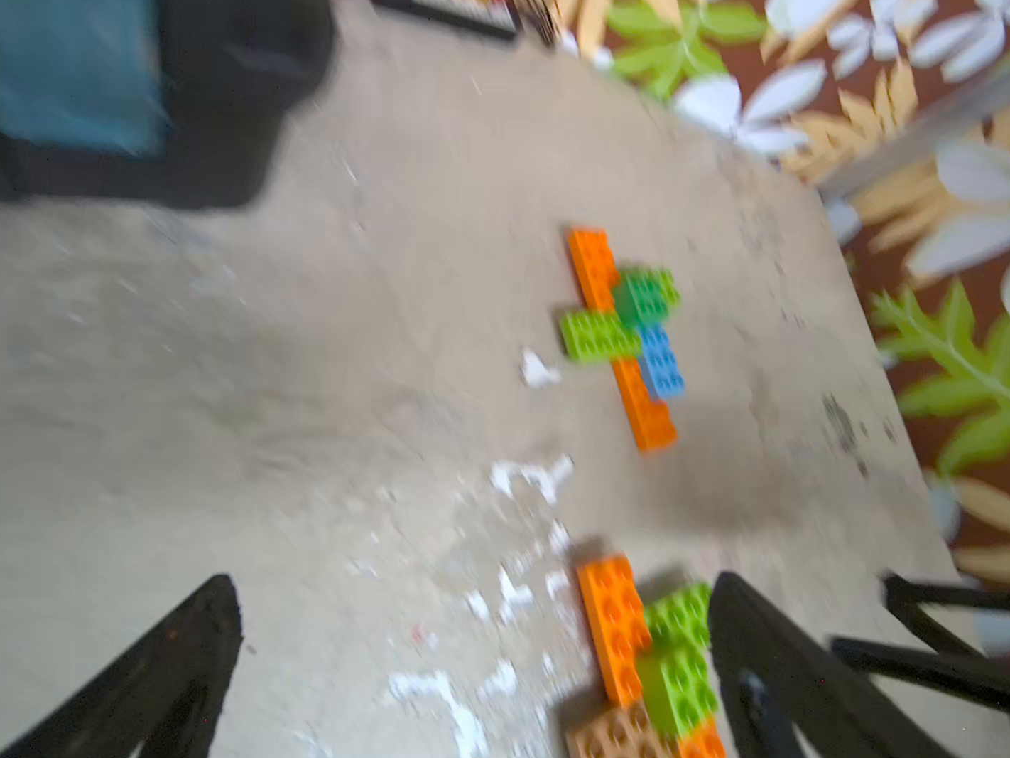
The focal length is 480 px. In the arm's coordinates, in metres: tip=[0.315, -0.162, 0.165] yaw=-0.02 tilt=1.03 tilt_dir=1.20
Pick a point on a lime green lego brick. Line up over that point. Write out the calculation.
Lime green lego brick: pixel (671, 666)
Where the gripper would land: (313, 597)
Gap right in the picture ≈ 0.182 m
Gap up in the picture ≈ -0.032 m
Picture right, in the arm's axes = (cos(yaw), sin(yaw)) = (cos(-0.02), sin(-0.02)) = (1.000, -0.020)
Picture up, in the arm's axes = (-sin(yaw), cos(yaw)) = (0.020, 1.000)
Move = gap right × picture right + gap up × picture up = 0.182 × (1.000, -0.020) + (-0.032) × (0.020, 1.000) = (0.181, -0.036) m
New position = tip + move = (0.315, -0.162) + (0.181, -0.036) = (0.496, -0.198) m
Distance to move = √(0.181² + (-0.036)²) = 0.185 m
Already lined up (within 0.02 m)? 0.185 ≥ 0.02, so no
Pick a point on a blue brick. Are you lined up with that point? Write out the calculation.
Blue brick: pixel (662, 376)
Where the gripper would land: (313, 597)
Gap right in the picture ≈ 0.225 m
Gap up in the picture ≈ 0.133 m
Picture right, in the arm's axes = (cos(yaw), sin(yaw)) = (cos(-0.02), sin(-0.02)) = (1.000, -0.020)
Picture up, in the arm's axes = (-sin(yaw), cos(yaw)) = (0.020, 1.000)
Move = gap right × picture right + gap up × picture up = 0.225 × (1.000, -0.020) + 0.133 × (0.020, 1.000) = (0.228, 0.129) m
New position = tip + move = (0.315, -0.162) + (0.228, 0.129) = (0.543, -0.033) m
Distance to move = √(0.228² + 0.129²) = 0.262 m
Lined up (within 0.02 m)? 0.262 ≥ 0.02, so no
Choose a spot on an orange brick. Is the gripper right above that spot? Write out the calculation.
Orange brick: pixel (614, 607)
Where the gripper would land: (313, 597)
Gap right in the picture ≈ 0.160 m
Gap up in the picture ≈ -0.006 m
Picture right, in the arm's axes = (cos(yaw), sin(yaw)) = (cos(-0.02), sin(-0.02)) = (1.000, -0.020)
Picture up, in the arm's axes = (-sin(yaw), cos(yaw)) = (0.020, 1.000)
Move = gap right × picture right + gap up × picture up = 0.160 × (1.000, -0.020) + (-0.006) × (0.020, 1.000) = (0.160, -0.009) m
New position = tip + move = (0.315, -0.162) + (0.160, -0.009) = (0.475, -0.171) m
Distance to move = √(0.160² + (-0.009)²) = 0.160 m
Lined up (within 0.02 m)? 0.160 ≥ 0.02, so no
